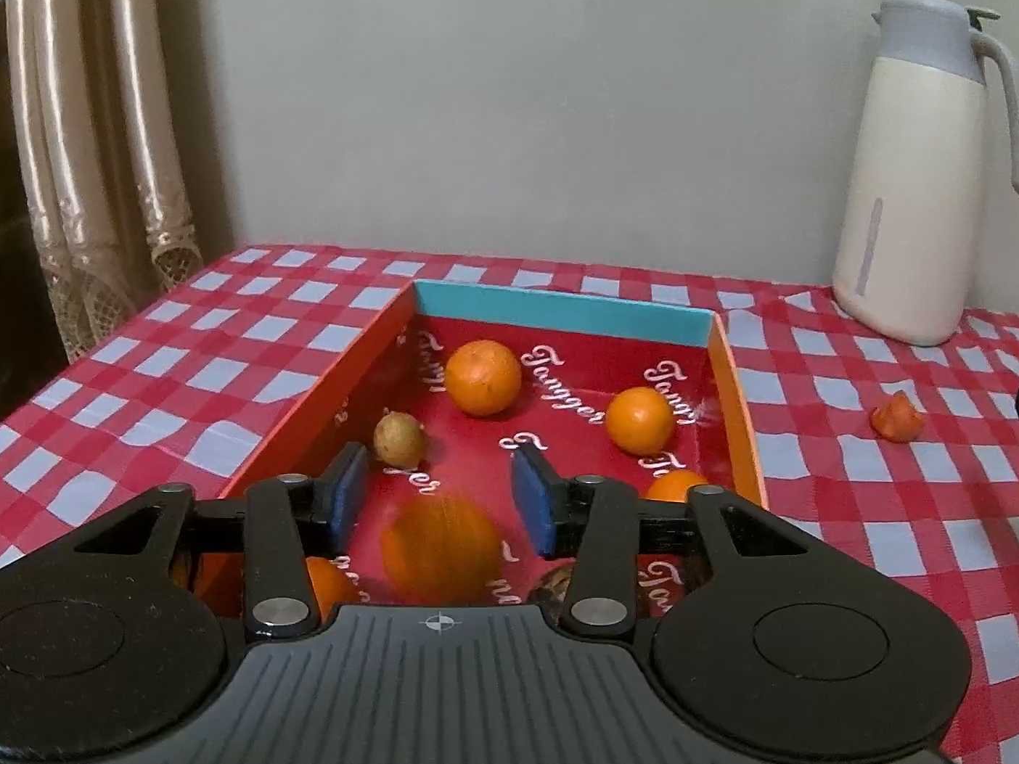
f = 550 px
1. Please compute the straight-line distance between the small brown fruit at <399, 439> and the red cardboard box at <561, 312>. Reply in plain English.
Straight-line distance, the small brown fruit at <399, 439> to the red cardboard box at <561, 312>: 11 centimetres.
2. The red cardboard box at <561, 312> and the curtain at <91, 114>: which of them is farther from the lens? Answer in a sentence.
Measured from the camera, the farther of the red cardboard box at <561, 312> and the curtain at <91, 114> is the curtain.
